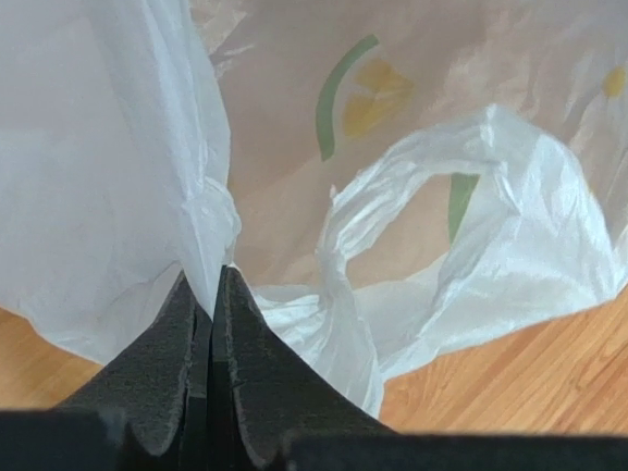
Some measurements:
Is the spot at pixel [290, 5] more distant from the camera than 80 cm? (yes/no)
No
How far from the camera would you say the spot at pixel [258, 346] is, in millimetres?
99 mm
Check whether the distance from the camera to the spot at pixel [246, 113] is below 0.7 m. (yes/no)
Yes
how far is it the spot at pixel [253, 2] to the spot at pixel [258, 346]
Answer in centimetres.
27 cm
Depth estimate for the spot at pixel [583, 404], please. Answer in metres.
0.46 m
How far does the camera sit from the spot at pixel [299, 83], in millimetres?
344 mm
